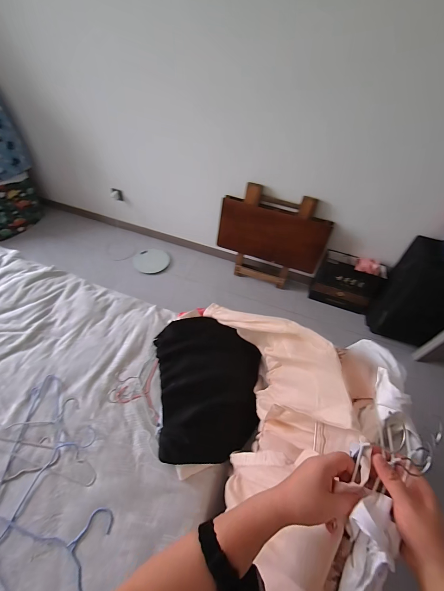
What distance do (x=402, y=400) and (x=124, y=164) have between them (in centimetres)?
223.4

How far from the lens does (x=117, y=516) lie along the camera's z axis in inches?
28.09

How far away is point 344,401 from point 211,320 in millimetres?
640

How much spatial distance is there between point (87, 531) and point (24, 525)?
0.168m

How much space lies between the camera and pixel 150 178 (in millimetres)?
2144

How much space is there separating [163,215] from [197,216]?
31.1cm

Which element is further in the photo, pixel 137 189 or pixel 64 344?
pixel 137 189

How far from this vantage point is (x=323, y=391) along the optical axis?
1.638 feet

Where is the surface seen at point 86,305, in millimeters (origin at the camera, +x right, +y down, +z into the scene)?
(-572, 42, 1113)

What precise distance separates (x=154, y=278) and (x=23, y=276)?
842 mm

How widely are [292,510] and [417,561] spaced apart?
0.463ft

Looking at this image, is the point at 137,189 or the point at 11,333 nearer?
the point at 11,333

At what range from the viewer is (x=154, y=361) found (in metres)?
0.977

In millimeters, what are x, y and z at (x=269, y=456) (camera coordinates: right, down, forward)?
(101, 340, 558)

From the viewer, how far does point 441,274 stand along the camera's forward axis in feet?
4.428

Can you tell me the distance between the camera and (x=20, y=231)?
2019mm

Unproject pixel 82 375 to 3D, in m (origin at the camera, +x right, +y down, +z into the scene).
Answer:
(-0.500, 0.287, 0.945)

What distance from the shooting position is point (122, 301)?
1.155m

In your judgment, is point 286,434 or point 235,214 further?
point 235,214

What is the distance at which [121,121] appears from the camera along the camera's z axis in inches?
74.29

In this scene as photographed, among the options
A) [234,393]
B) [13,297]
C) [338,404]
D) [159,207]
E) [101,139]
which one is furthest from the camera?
[159,207]

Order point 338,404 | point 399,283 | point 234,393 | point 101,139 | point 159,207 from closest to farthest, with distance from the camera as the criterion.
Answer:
point 338,404 → point 234,393 → point 399,283 → point 101,139 → point 159,207

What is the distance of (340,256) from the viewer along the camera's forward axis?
1731mm
